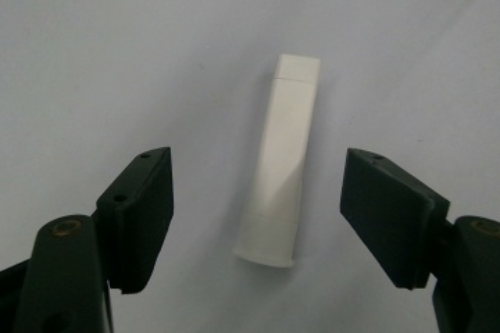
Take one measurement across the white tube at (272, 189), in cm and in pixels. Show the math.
True size ≈ 8.8 cm
Opposite edges: (262, 263), (291, 55)
Size in the image = √((291 - 262)² + (263 - 55)²) = 210 px
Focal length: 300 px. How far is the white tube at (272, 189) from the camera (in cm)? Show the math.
Distance from the camera = focal length × true size / size in the image = 300 × 8.8 / 210 = 12.6 cm
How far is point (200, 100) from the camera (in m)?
0.15
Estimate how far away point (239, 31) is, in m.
0.15
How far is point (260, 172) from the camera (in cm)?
12.5
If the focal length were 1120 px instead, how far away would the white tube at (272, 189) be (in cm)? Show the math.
Distance from the camera = focal length × true size / size in the image = 1120 × 8.8 / 210 = 46.9 cm
